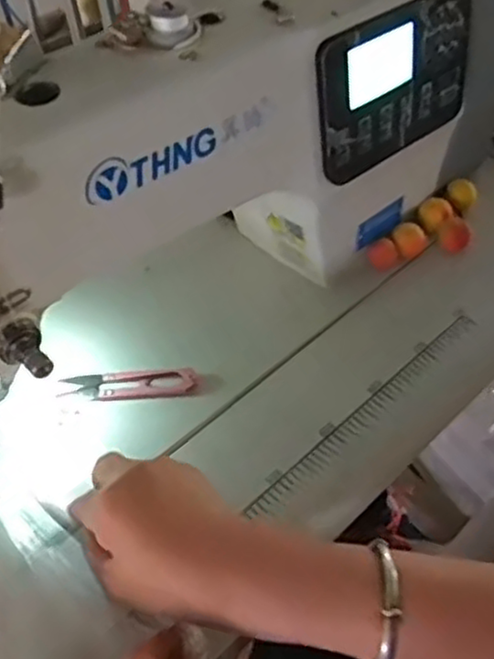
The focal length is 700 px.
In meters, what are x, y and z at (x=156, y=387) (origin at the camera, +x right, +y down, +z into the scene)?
(-0.063, 0.041, 0.511)

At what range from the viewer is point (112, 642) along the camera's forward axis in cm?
40.4

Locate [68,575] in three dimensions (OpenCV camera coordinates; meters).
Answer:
(-0.103, 0.143, 0.425)

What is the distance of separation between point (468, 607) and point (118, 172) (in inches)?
11.56

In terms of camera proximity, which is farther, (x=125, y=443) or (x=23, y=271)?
(x=125, y=443)

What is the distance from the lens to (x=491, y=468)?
3.507 ft

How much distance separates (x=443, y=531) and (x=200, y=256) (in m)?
0.693

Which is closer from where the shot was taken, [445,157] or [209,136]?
[209,136]

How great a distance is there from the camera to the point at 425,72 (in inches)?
18.85

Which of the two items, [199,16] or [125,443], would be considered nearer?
[199,16]

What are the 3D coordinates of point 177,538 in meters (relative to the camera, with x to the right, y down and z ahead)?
(-0.036, 0.109, 0.375)

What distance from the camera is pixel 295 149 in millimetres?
464

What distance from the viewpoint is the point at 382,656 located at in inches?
14.04

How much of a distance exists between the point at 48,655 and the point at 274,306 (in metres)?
0.321

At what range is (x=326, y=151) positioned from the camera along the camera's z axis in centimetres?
45.7

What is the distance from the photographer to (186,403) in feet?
1.667

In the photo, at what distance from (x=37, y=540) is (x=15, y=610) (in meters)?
0.048

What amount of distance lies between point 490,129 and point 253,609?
0.495 metres

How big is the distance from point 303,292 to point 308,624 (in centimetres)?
30.6

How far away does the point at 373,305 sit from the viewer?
0.614 meters

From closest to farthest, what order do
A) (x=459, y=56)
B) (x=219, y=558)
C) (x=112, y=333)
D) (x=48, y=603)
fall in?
(x=219, y=558) → (x=48, y=603) → (x=459, y=56) → (x=112, y=333)

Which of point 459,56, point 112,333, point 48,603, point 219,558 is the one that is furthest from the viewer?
point 112,333

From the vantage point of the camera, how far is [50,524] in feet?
1.488
